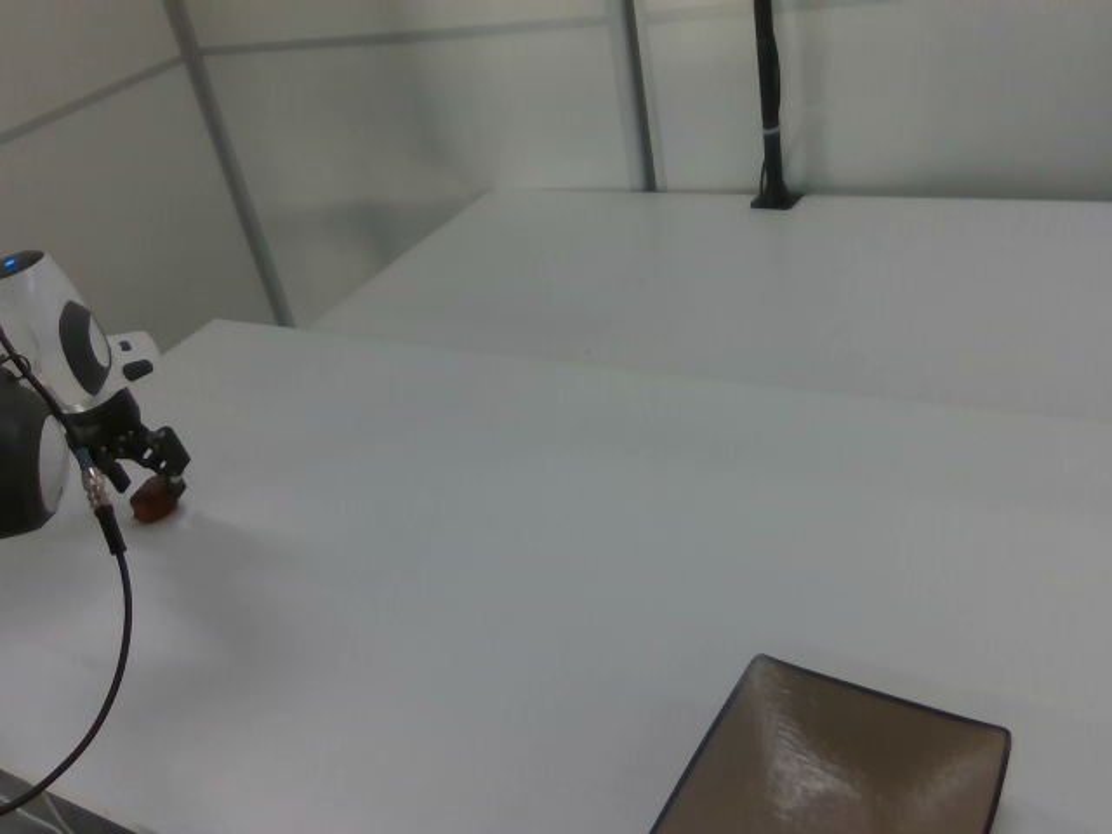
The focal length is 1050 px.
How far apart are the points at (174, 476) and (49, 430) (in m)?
0.593
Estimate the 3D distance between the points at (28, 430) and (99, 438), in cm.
55.3
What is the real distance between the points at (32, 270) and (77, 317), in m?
0.066
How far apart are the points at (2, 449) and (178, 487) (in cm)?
63.6
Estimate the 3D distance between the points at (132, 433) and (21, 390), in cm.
53.4
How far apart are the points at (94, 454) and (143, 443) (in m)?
0.109
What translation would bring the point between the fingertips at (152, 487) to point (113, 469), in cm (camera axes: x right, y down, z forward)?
-4.5, -2.3, -1.0
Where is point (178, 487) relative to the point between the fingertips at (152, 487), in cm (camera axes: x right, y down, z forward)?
4.3, -0.2, -2.8
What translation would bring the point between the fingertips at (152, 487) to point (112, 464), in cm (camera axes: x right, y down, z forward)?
-4.6, -2.9, -1.2
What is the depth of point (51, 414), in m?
0.740
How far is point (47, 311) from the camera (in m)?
1.079
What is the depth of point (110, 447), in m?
1.279
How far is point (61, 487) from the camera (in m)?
0.736
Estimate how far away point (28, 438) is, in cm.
70.6
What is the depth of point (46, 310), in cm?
107.9
